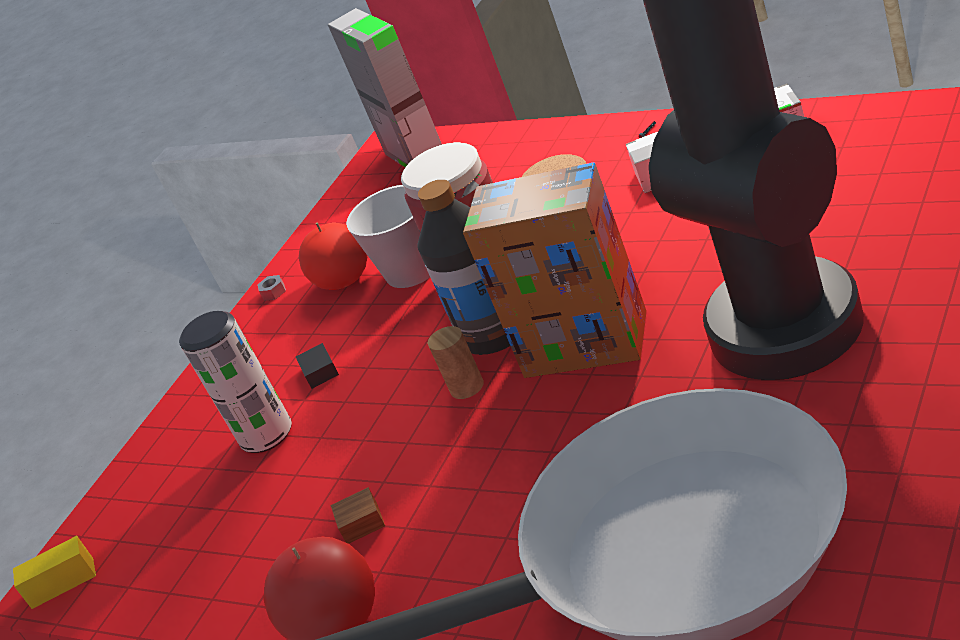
> Find the distance between the bottle near column 457, row 270 and the camera.
A) 1.3 metres
B) 0.6 metres
A
> Compute the depth difference, the surface at column 42, row 50 minus the can near column 235, row 381.
A) 3.8 metres
B) 16.8 metres
C) 7.9 metres
A
> From where this photo was taken, how far away is the block near column 54, row 572?
A) 1.2 metres
B) 2.6 metres
A
> How far back from the lens is the cup near column 390, row 244?
A) 1.4 metres
B) 0.9 metres
C) 2.2 metres
D) 0.6 metres
A
> Depth of the surface at column 650, row 415 from the viewer?
A) 1.1 metres
B) 0.8 metres
A
